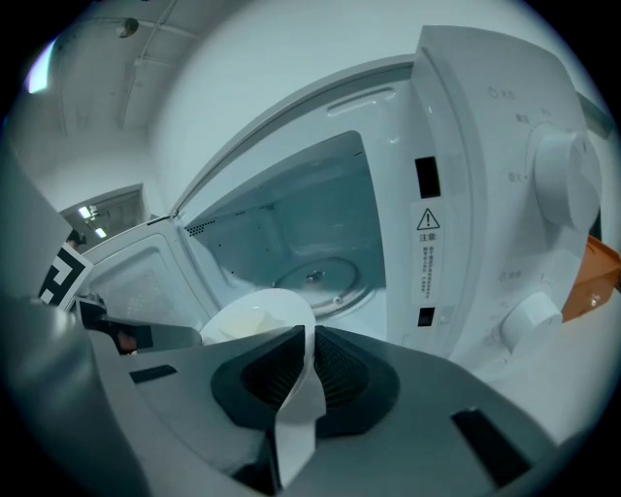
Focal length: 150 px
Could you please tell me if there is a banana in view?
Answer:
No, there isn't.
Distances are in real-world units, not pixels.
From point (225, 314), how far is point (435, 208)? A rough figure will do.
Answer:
roughly 22 cm
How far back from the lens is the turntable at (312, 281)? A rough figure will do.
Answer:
It's roughly 28 cm from the lens.
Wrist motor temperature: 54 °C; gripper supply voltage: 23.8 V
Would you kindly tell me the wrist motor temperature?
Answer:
The wrist motor temperature is 54 °C.
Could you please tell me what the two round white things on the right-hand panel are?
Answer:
They are control knobs.
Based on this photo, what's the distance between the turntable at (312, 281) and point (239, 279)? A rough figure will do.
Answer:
About 17 cm.
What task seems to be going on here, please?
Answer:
Putting a plate into a microwave
